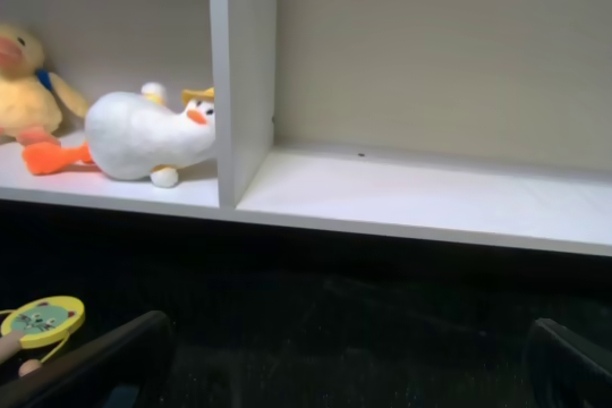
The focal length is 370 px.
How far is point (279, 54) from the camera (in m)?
0.42
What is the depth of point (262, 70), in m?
0.36
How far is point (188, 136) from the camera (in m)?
0.30
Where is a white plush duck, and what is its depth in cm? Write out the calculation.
Position in the image: (149, 141)
Endpoints: (116, 178), (124, 92)
Span in the image = √((124 − 116)² + (178 − 92)²) = 86 px
Physical span ≈ 7.2 cm
Depth = focal length × physical span ÷ span in the image = 370 × 7.2 ÷ 86 = 31.0 cm
